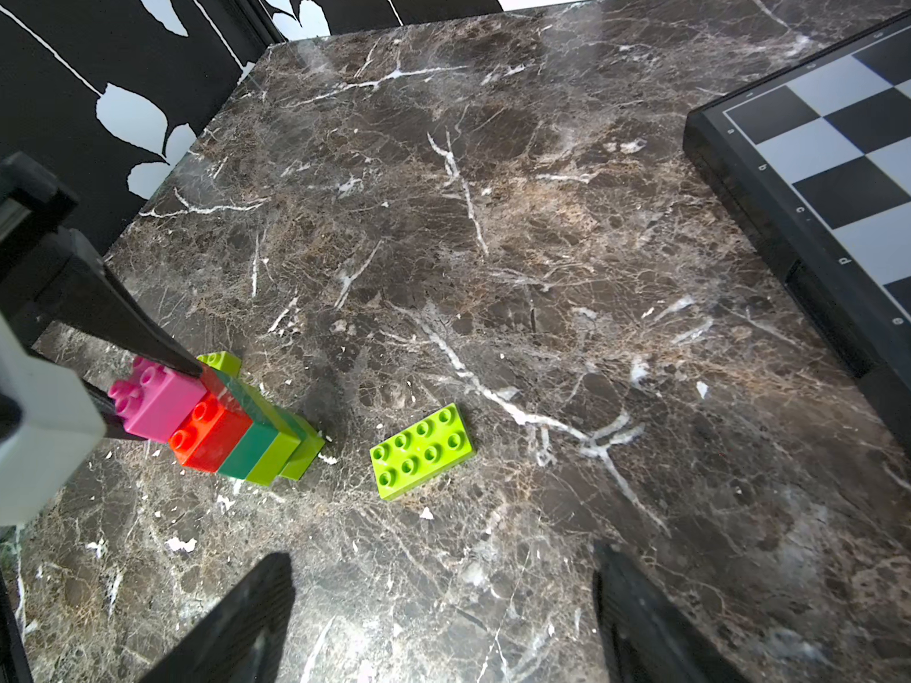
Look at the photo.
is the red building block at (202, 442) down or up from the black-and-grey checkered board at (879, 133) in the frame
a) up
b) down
b)
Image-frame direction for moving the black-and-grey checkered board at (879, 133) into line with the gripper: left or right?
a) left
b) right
a)
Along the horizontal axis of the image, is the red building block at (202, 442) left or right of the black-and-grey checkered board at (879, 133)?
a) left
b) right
a)
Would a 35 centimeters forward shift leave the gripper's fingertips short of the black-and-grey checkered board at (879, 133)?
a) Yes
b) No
b)
